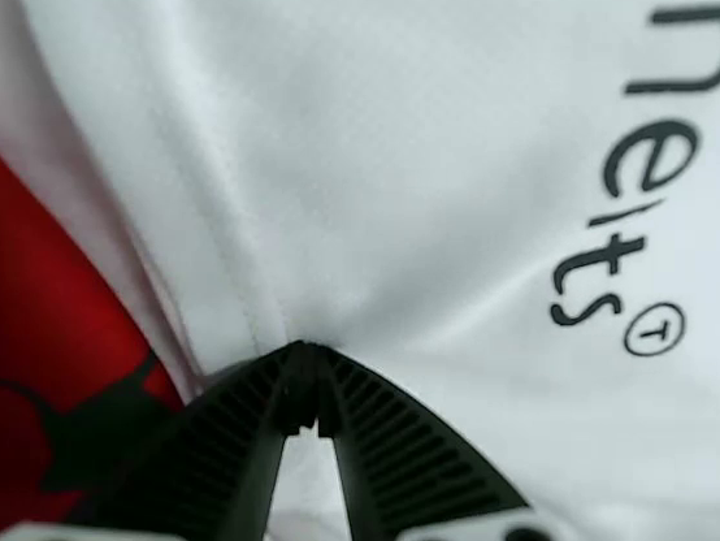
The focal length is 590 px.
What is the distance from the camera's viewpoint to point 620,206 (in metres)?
0.126

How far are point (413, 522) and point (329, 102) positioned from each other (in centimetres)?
6.5

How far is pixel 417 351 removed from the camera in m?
0.140

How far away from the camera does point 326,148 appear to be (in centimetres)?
10.3

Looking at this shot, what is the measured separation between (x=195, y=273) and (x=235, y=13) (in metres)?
0.047

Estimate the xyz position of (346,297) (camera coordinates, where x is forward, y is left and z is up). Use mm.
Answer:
(123, 3, -6)

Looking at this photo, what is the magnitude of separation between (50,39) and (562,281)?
110mm

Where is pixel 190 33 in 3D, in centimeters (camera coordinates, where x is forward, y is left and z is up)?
(8.8, 2.6, 3.6)

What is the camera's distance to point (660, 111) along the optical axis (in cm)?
11.5

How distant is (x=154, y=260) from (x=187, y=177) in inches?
0.73

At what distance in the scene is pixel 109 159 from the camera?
96 millimetres

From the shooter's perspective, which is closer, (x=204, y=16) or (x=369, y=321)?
(x=204, y=16)

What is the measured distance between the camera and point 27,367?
113 millimetres

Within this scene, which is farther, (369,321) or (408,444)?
(369,321)

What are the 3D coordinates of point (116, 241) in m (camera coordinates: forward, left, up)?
(0.107, 0.045, 0.005)

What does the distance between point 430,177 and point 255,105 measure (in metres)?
0.034

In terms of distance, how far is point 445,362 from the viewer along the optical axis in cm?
14.3

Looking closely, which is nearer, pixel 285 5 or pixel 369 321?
pixel 285 5

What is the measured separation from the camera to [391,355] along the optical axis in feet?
0.455

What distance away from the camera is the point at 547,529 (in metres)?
0.076

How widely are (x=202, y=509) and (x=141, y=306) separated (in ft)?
0.158
